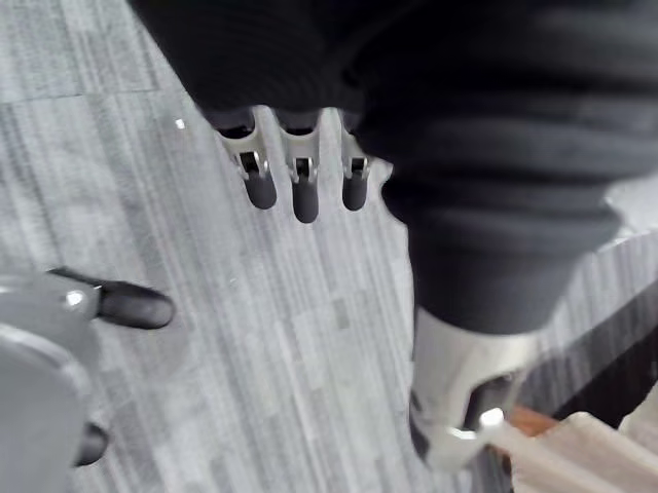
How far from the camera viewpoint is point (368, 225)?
2.469 ft

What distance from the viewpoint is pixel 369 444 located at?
727 millimetres

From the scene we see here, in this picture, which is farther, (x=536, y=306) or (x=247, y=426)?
(x=247, y=426)

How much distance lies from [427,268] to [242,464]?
0.675 m

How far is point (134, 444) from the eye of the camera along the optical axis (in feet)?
1.658

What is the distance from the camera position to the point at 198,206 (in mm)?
565

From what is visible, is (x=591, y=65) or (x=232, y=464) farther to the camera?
(x=232, y=464)

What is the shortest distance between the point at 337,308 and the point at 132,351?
38.9 centimetres

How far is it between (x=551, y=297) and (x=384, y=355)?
0.746 metres

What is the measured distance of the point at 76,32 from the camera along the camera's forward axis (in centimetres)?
48.6

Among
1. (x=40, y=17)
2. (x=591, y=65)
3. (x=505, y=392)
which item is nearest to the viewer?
(x=591, y=65)

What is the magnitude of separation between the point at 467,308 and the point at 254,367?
609 millimetres

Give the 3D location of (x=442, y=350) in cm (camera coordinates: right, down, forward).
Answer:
(2.3, 2.1, 7.0)

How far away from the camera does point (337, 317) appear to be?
702 millimetres

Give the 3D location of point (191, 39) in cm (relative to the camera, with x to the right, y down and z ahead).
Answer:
(-3.3, -4.9, 7.0)

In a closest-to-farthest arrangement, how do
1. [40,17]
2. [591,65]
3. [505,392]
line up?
1. [591,65]
2. [505,392]
3. [40,17]

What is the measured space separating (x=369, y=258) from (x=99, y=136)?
56.3 centimetres

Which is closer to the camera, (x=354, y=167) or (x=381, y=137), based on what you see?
(x=381, y=137)

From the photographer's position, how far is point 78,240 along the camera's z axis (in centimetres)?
48.0

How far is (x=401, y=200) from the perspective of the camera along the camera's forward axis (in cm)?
6.4

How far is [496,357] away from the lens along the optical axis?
6.5 cm

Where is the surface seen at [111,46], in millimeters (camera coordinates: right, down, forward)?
(-374, -347, 509)

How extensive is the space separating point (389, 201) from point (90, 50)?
670 mm
